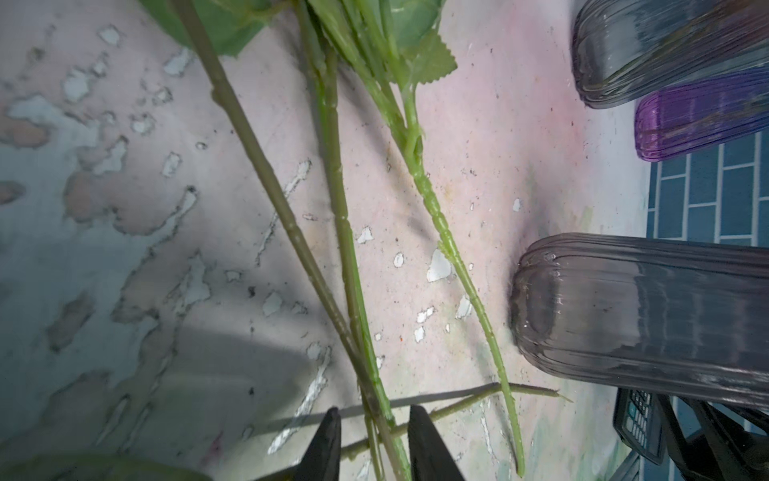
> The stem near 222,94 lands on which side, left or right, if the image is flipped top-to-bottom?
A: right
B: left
B
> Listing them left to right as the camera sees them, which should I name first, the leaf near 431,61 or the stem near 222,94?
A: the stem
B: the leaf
A
